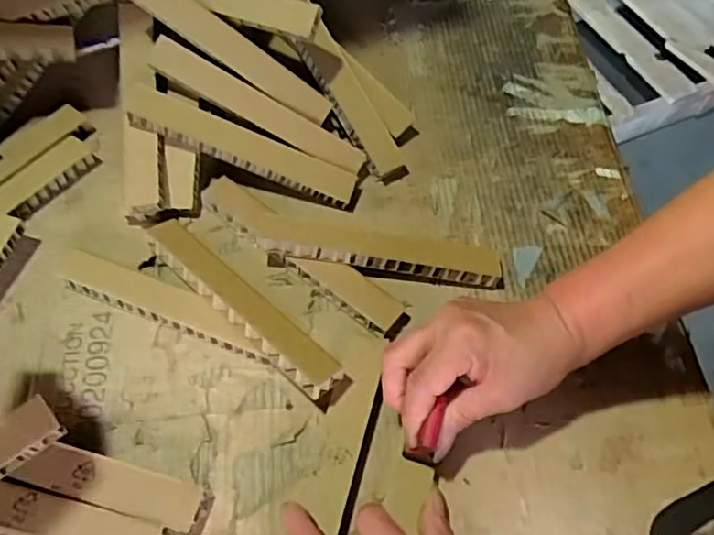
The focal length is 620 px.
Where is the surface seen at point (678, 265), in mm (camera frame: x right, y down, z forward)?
(191, -1, 369)

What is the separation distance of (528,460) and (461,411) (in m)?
0.086

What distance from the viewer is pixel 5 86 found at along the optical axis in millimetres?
543

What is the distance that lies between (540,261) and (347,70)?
246 mm

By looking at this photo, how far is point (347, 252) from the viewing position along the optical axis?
0.497m

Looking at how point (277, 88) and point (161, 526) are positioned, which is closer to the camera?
point (161, 526)

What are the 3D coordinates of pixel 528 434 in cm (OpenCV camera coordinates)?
(12.7, 12.4, 46.1)

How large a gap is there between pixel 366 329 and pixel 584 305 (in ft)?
0.540

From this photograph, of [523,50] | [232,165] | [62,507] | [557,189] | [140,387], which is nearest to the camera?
[62,507]

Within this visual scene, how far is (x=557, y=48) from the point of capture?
67.9 centimetres

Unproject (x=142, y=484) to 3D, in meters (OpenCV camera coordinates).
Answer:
(-0.141, 0.143, 0.410)

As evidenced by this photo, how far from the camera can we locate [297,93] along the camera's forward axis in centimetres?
53.8

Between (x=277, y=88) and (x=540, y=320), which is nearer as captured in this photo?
(x=540, y=320)

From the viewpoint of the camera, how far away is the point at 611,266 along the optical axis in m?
0.400

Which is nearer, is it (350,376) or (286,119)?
(350,376)

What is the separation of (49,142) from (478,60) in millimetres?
429

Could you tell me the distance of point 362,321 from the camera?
0.492m

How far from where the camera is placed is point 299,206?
540 millimetres

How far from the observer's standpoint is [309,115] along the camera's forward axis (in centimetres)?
54.7

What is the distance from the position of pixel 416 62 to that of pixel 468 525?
0.453 metres

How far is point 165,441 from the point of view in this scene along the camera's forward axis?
0.439 m

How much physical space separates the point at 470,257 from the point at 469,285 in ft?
0.075

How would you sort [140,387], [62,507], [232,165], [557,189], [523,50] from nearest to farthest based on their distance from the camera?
[62,507], [140,387], [232,165], [557,189], [523,50]
